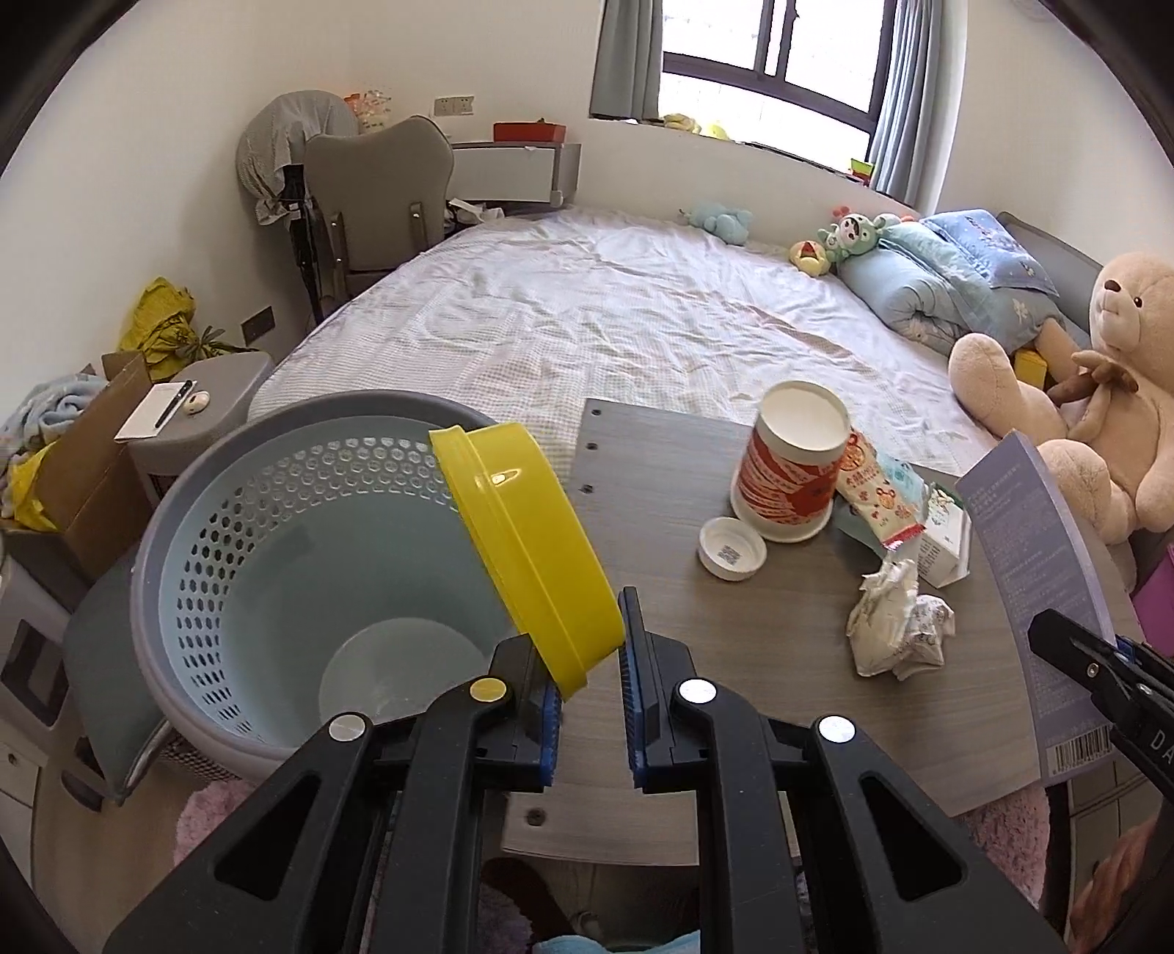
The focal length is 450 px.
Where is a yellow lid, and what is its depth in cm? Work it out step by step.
Pixel: (529, 544)
Endpoints: (475, 431), (593, 667)
Apparent span = √((593 − 475)² + (667 − 431)²) = 264 px
Real span ≈ 5.2 cm
Distance from the camera = focal length × real span ÷ apparent span = 450 × 5.2 ÷ 264 = 8.9 cm
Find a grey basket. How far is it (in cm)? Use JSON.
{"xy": [221, 470], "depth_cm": 23.7}
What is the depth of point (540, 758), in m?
0.067
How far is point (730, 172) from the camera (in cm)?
133.2
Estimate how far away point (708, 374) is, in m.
0.611
